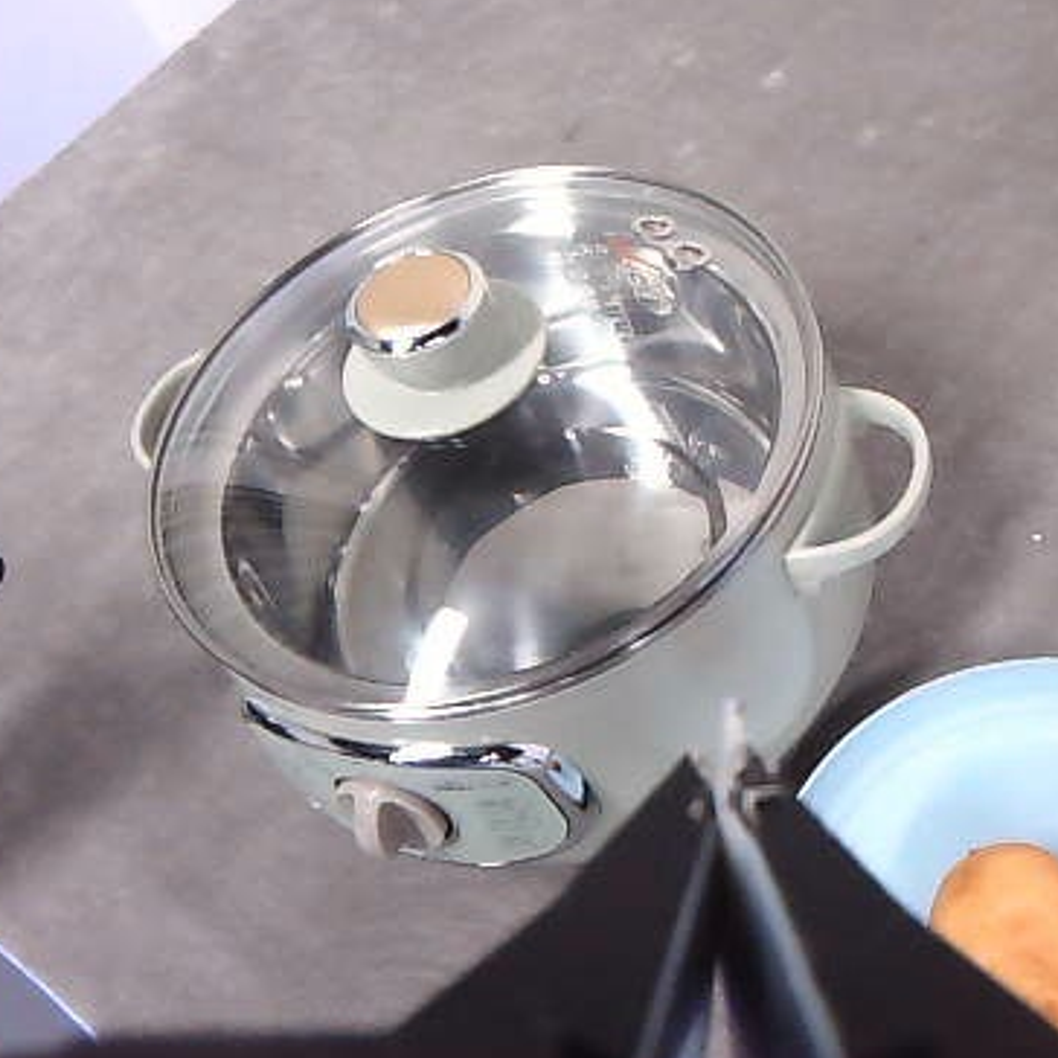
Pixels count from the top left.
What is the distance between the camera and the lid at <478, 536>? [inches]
About 22.5in

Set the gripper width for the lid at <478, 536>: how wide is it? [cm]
About 23.8cm

